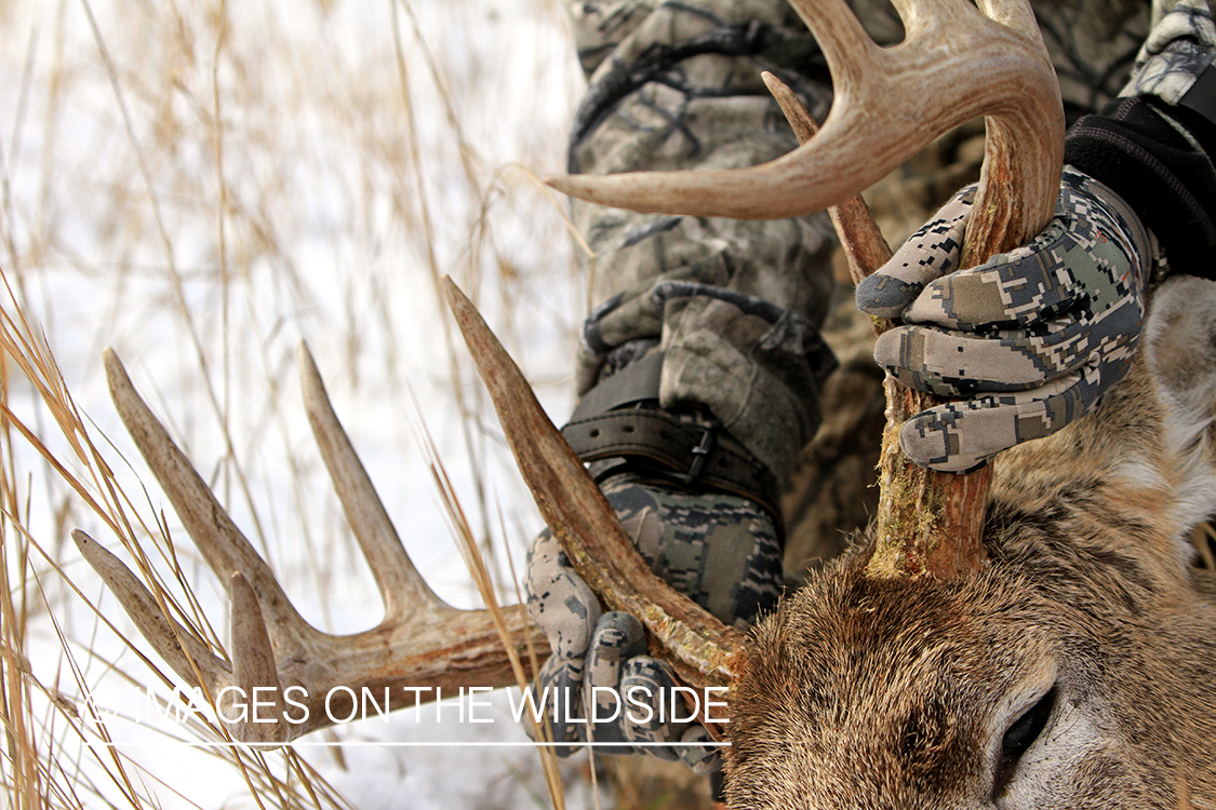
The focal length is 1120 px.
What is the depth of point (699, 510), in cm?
61.0
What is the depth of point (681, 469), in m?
0.63
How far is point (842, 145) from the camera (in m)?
0.38
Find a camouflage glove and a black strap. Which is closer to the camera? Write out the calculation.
Camouflage glove: pixel (1011, 324), depth ~ 45.2 cm
Black strap: pixel (664, 439), depth ~ 63.1 cm
Depths: 45.2 < 63.1
Closer: camouflage glove
